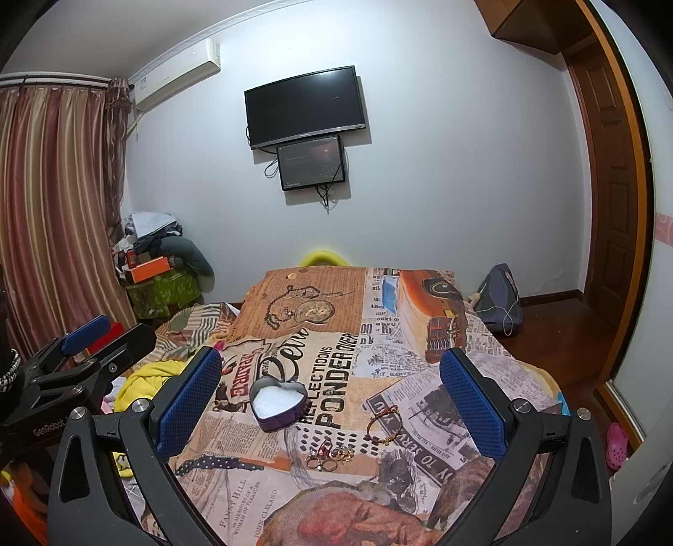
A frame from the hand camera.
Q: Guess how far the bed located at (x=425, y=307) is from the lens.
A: Seen from the camera, the bed located at (x=425, y=307) lies at a depth of 77 centimeters.
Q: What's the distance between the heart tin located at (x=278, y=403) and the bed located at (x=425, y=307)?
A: The straight-line distance between the heart tin located at (x=278, y=403) and the bed located at (x=425, y=307) is 55 centimeters.
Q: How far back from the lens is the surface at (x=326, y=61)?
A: The photo places the surface at (x=326, y=61) at a depth of 124 centimeters.
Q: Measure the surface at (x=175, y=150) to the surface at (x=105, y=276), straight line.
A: The segment joining the surface at (x=175, y=150) and the surface at (x=105, y=276) has a length of 111 centimeters.
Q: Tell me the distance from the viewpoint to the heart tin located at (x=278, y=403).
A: The camera sees the heart tin located at (x=278, y=403) at a depth of 39 centimeters.
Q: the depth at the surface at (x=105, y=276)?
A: The distance from the camera to the surface at (x=105, y=276) is 140 centimeters.
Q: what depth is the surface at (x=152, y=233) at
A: The camera depth at the surface at (x=152, y=233) is 151 centimeters.
